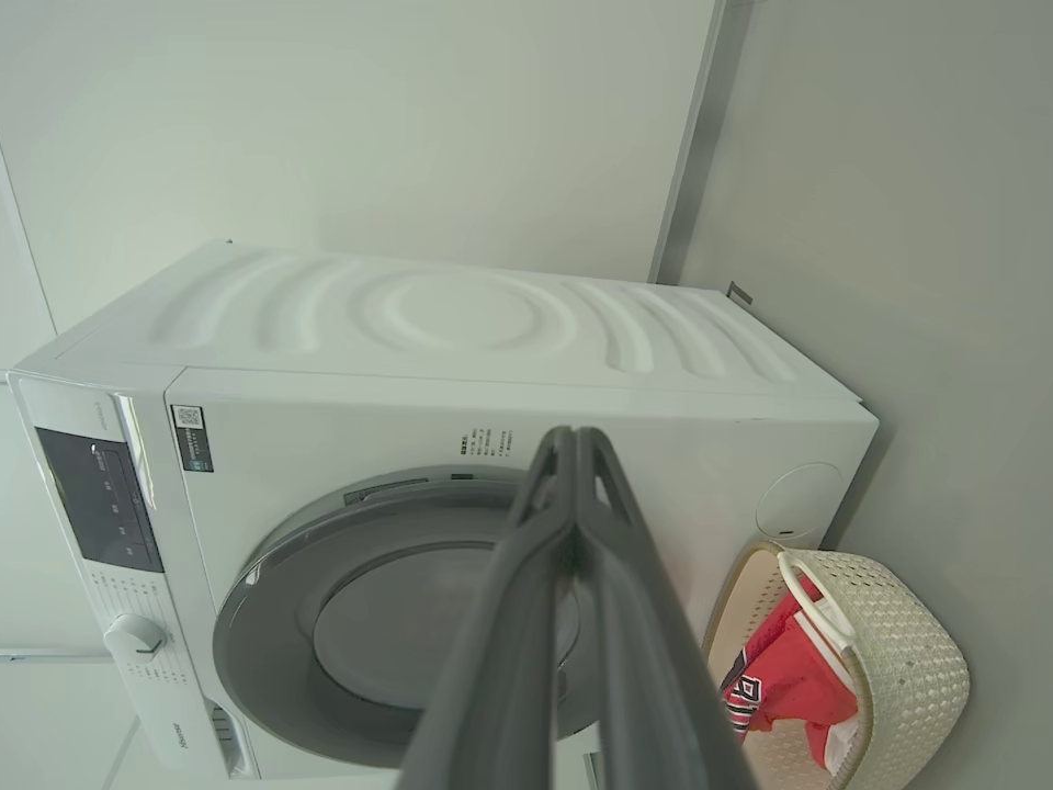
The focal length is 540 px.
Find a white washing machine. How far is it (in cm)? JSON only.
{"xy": [291, 413], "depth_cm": 40.3}
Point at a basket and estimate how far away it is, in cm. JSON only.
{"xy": [901, 654], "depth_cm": 42.3}
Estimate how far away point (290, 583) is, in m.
0.45
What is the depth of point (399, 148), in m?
0.84
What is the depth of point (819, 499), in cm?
54.9
